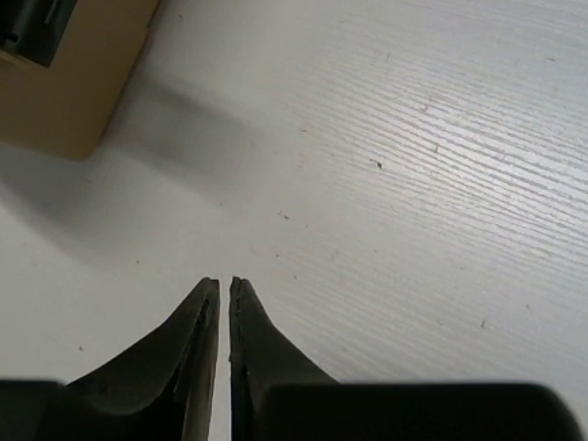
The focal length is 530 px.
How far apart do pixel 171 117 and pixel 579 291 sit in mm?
258

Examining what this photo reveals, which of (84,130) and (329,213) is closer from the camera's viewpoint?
(329,213)

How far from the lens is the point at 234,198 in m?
0.330

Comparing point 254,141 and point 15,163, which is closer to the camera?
point 254,141

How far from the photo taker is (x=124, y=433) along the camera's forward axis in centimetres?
4.3

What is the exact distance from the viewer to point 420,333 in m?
0.279

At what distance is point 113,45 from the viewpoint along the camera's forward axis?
0.340 metres

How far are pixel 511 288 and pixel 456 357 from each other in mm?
43

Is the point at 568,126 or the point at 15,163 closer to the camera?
the point at 568,126

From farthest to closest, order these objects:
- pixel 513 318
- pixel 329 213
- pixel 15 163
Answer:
pixel 15 163 > pixel 329 213 > pixel 513 318

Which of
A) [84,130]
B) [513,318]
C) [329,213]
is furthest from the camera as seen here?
[84,130]

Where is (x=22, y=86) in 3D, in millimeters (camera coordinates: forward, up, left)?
(289, 76, 153)

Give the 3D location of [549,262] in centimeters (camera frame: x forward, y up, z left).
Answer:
(26.1, -2.0, -12.0)

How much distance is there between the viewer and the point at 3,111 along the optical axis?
285 millimetres

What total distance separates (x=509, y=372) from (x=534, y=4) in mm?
183

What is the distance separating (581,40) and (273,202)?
0.177m

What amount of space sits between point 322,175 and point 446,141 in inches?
2.72

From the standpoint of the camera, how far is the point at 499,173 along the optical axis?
275 mm

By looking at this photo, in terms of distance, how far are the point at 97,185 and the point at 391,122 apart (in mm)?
211

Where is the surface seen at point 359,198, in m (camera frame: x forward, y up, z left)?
(0.300, 0.012, -0.036)

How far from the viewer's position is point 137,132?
36.5 cm

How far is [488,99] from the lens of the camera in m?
0.281

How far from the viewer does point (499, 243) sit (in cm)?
27.1
